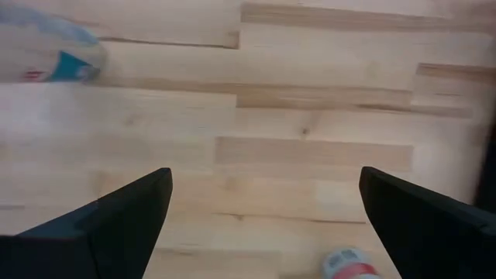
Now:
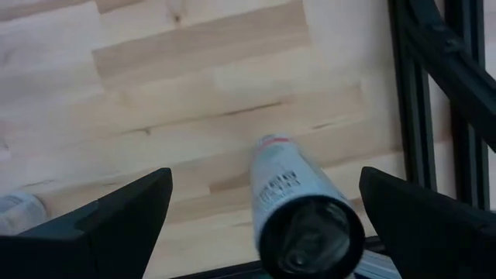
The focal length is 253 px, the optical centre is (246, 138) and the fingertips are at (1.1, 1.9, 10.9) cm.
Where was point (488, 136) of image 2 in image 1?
out of view
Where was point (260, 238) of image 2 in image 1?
out of view
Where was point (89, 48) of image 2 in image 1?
[215, 134]
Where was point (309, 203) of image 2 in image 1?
out of view
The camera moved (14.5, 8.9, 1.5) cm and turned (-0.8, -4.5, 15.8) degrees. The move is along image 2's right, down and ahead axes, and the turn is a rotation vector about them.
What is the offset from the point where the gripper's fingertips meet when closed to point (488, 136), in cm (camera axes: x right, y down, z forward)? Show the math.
In image 1: out of view, so can't triangulate
Estimated depth ≈ 17.2 cm
Right of the camera ≈ 16.7 cm
Down from the camera ≈ -0.1 cm
Offset = (right, down, depth) − fingertips = (16.7, -0.1, 17.2) − (1.1, 1.9, 10.9) = (15.6, -2.0, 6.3) cm
Between the fingers? no
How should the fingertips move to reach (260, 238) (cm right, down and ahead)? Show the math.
In image 1: out of view, so can't triangulate
Estimated depth ≈ 13.1 cm
Right of the camera = (x − centre x) × depth / focal length = (260 − 246) × 13.1 / 253 = 0.7 cm
Down from the camera = (y − centre y) × depth / focal length = (238 − 138) × 13.1 / 253 = 5.2 cm
Offset = (right, down, depth) − fingertips = (0.7, 5.2, 13.1) − (1.1, 1.9, 10.9) = (-0.4, 3.3, 2.2) cm
Between the fingers? no
